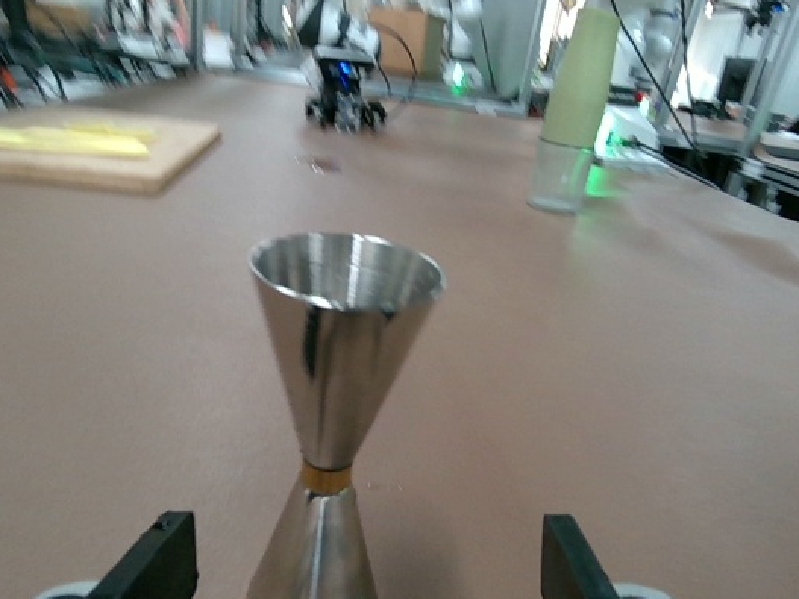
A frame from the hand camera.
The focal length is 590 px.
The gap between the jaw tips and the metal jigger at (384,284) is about 2.6 inches.
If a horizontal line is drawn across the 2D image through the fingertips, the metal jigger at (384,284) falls above it.
